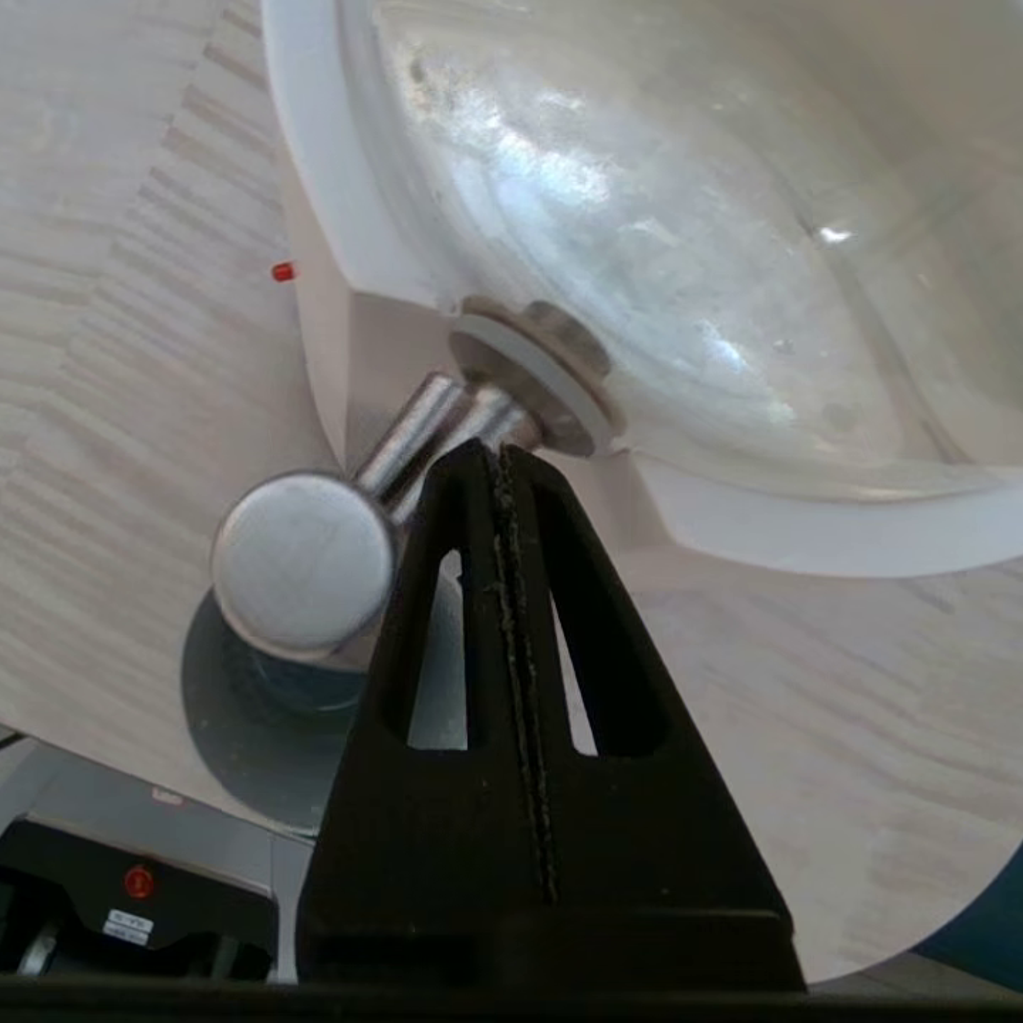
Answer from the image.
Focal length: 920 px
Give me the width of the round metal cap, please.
0.021 m
